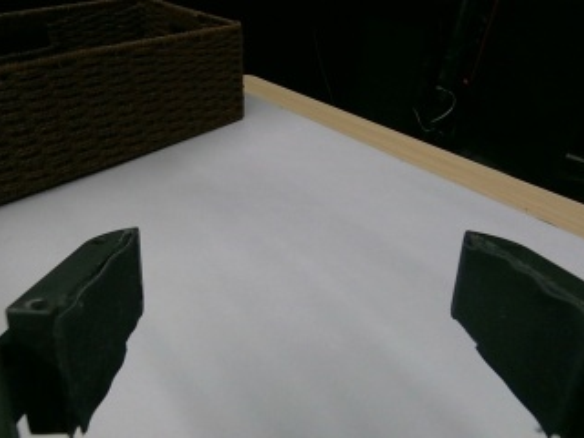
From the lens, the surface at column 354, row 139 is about 49.4 cm away.
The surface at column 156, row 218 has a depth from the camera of 36.7 cm.
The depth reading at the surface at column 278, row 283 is 31.2 cm.
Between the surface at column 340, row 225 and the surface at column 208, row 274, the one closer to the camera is the surface at column 208, row 274.
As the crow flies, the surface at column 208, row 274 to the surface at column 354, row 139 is 26.9 cm.
